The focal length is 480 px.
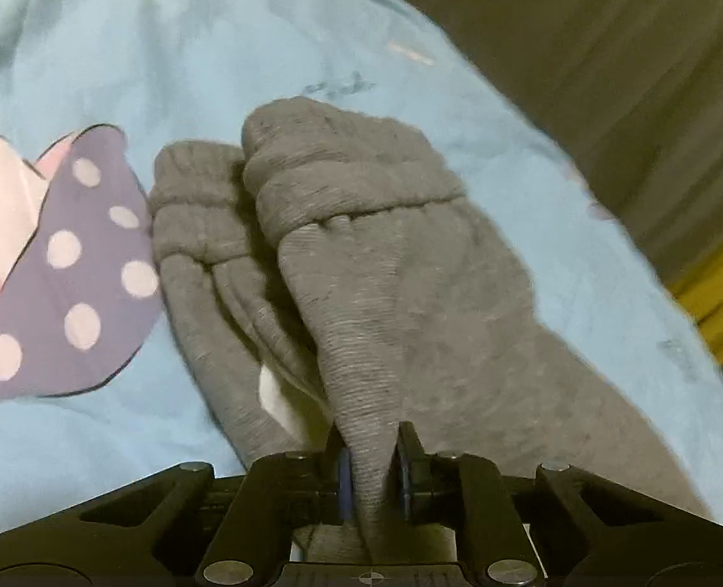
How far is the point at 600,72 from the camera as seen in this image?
937mm

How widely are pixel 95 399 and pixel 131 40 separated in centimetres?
21.5

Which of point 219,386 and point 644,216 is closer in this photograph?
point 219,386

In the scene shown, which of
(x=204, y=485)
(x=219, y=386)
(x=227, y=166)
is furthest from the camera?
(x=227, y=166)

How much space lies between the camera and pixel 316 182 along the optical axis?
0.154 metres

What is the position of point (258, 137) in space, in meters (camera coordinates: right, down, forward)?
(-0.038, -0.058, 0.167)

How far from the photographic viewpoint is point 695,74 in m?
0.773

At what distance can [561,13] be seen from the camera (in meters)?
0.948

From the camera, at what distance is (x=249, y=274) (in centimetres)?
16.3

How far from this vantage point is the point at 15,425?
0.116 meters

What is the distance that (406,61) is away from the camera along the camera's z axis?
0.388 metres

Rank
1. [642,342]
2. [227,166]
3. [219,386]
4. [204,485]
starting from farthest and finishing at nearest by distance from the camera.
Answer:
[642,342] → [227,166] → [219,386] → [204,485]

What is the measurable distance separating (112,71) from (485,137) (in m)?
0.291

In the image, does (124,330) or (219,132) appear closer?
(124,330)

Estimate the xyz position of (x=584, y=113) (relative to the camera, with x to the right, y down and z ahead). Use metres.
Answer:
(0.538, -0.444, 1.003)

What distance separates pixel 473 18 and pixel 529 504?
1335 millimetres

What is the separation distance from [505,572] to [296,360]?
0.319 feet

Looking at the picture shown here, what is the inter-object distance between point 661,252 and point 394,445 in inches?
43.07

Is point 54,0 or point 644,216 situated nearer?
point 54,0

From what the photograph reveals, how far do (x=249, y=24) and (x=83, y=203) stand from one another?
0.664ft

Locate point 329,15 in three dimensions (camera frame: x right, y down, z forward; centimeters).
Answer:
(-3.0, -25.0, 37.2)

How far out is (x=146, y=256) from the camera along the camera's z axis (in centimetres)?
17.6

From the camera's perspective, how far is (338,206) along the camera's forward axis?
15.5 cm
